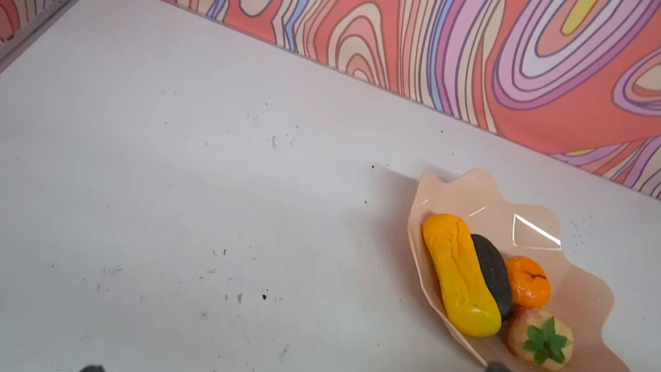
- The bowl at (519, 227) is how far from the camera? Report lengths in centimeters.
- 47 centimeters, roughly.
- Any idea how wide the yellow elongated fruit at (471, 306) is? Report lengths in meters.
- Somewhere near 0.04 meters.
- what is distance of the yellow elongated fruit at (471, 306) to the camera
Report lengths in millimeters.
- 357 millimeters or so.
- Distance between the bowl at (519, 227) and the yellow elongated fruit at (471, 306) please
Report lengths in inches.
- About 7 inches apart.
